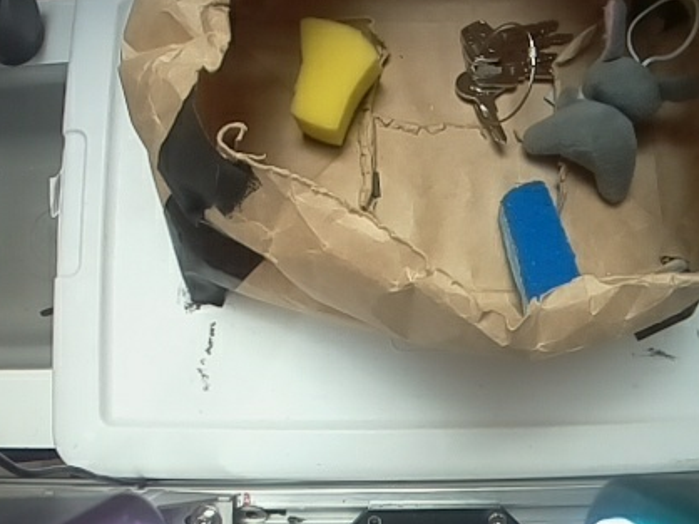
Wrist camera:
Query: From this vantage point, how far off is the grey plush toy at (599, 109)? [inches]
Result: That's 10.4 inches.
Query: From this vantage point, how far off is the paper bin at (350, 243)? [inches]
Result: That's 6.7 inches.
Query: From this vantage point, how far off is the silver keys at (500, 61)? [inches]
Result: That's 11.8 inches.
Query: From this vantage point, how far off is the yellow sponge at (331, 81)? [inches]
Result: That's 10.6 inches.
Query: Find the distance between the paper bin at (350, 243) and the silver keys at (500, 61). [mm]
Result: Estimated: 196 millimeters.
